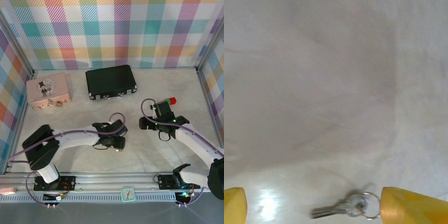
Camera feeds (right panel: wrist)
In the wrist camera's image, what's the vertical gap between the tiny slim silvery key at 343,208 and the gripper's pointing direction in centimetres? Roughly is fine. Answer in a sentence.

The TCP, moving up or down in the tool frame to center on the tiny slim silvery key at 343,208, needs to go 3 centimetres down.

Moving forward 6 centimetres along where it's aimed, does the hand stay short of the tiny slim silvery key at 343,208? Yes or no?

no

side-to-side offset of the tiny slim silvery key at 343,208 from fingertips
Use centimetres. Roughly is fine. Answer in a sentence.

To be in line with the tiny slim silvery key at 343,208, the fingertips should slide 2 centimetres to the right.

